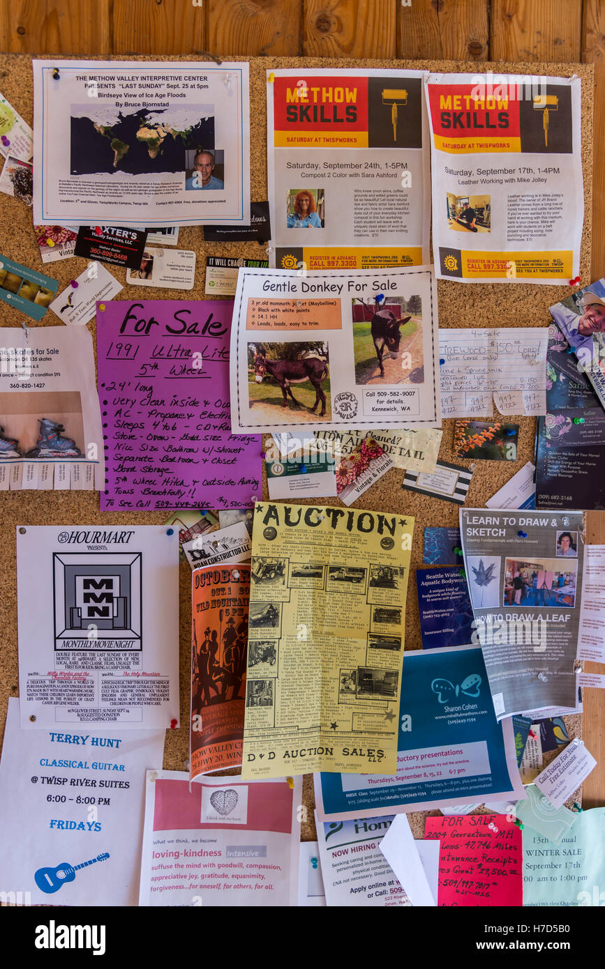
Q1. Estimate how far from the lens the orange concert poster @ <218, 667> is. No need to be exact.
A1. 931 mm

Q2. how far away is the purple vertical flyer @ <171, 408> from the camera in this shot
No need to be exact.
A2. 930 mm

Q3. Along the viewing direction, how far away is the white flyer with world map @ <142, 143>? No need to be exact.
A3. 901 mm

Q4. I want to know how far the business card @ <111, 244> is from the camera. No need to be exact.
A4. 914 mm

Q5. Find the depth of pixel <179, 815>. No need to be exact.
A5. 950 mm

